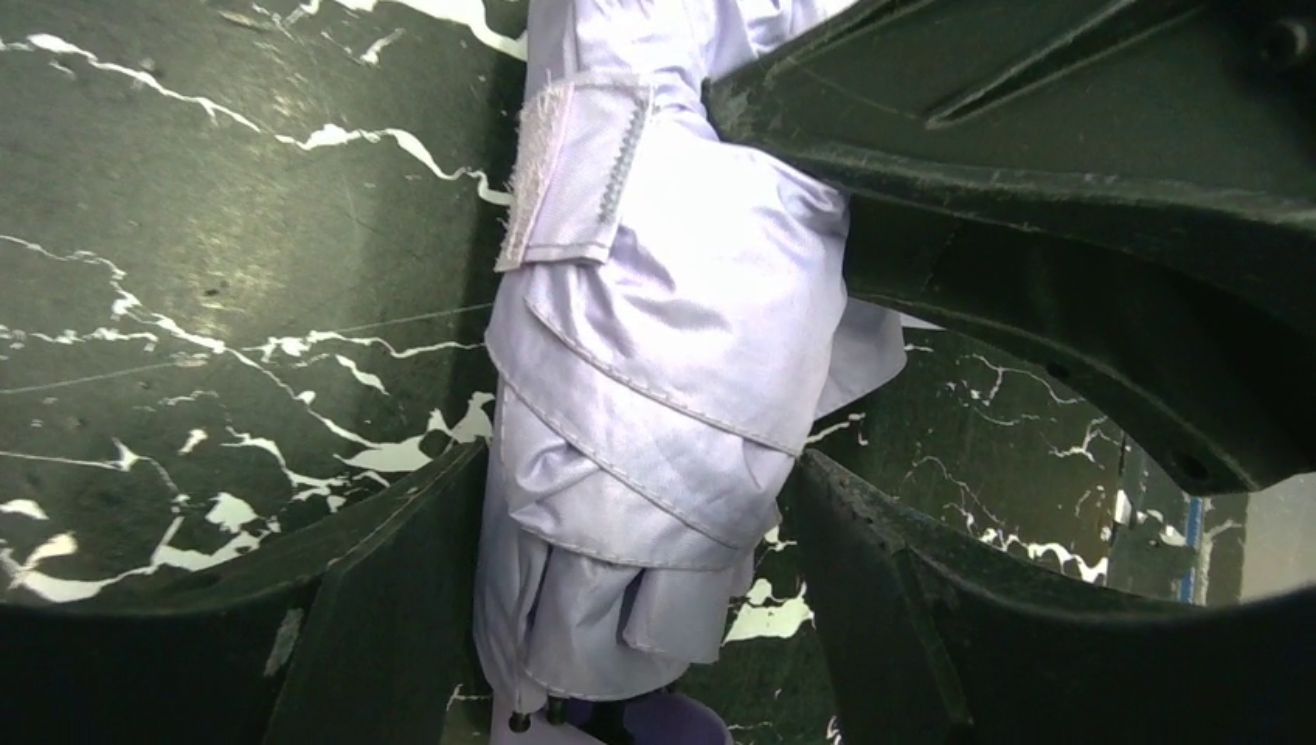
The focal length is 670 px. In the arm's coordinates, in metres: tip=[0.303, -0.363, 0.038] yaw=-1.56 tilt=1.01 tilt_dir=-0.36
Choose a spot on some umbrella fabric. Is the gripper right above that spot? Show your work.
Umbrella fabric: pixel (683, 340)
Spot straight below the gripper: (635, 458)
Error right in the picture ≈ -0.016 m, ignoring height (the point only appears right of the landing spot because of the viewpoint)
Error up in the picture ≈ 0.022 m
Picture right, in the arm's axes = (cos(yaw), sin(yaw)) = (cos(-1.56), sin(-1.56)) = (0.011, -1.000)
Picture up, in the arm's axes = (-sin(yaw), cos(yaw)) = (1.000, 0.011)
Move = error right · picture right + error up · picture up = -0.016 · (0.011, -1.000) + 0.022 · (1.000, 0.011) = (0.022, 0.016) m
Goal = tip + move = (0.303, -0.363) + (0.022, 0.016) = (0.325, -0.347) m
Distance to move = √(0.022² + 0.016²) = 0.027 m
Lined up (within 0.02 m)? 0.027 ≥ 0.02, so no
